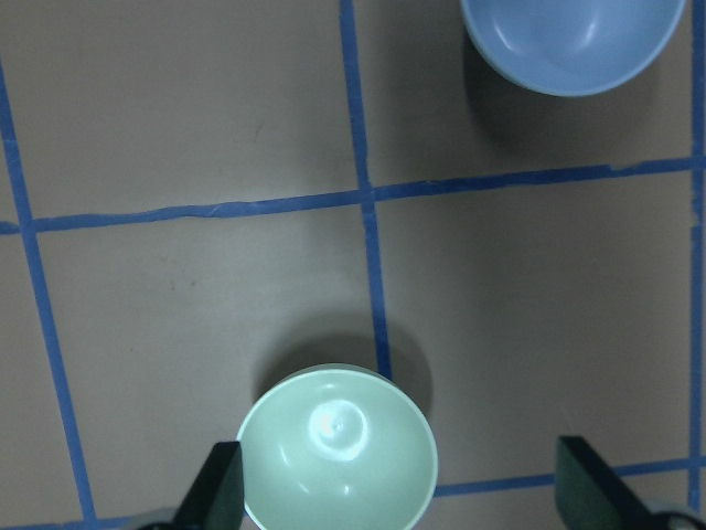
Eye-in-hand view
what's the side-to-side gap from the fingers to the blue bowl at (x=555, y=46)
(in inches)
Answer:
Right 4.7 inches
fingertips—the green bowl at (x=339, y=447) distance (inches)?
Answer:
9.5 inches
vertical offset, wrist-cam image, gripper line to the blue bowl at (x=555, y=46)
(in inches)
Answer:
Up 7.2 inches
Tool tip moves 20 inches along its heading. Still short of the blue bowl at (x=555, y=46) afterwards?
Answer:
No
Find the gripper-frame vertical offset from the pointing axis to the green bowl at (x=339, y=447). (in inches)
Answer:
Down 4.1 inches
